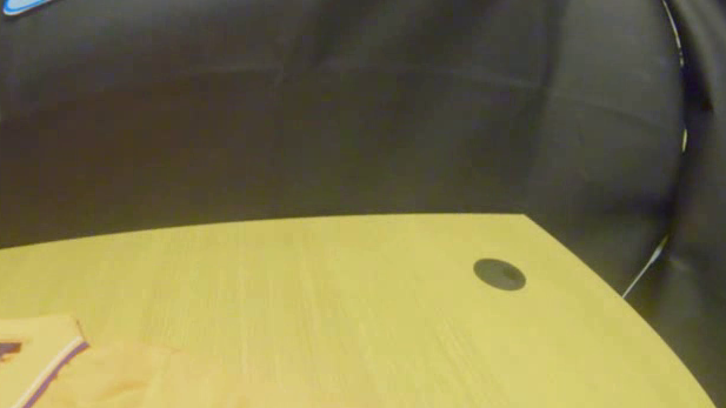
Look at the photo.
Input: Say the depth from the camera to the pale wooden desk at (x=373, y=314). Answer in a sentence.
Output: Seen from the camera, the pale wooden desk at (x=373, y=314) lies at a depth of 27.0 centimetres.
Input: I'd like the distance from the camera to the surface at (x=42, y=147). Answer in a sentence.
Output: The z-distance from the camera to the surface at (x=42, y=147) is 30.9 centimetres.
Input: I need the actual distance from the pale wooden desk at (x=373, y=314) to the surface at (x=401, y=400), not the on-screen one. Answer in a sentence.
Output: The distance separating the pale wooden desk at (x=373, y=314) and the surface at (x=401, y=400) is roughly 8.8 centimetres.
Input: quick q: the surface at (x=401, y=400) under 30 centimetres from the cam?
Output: yes
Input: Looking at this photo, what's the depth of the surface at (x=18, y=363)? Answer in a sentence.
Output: Looking through the camera, the surface at (x=18, y=363) is about 16.0 centimetres away.
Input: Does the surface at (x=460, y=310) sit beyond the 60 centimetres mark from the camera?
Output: no
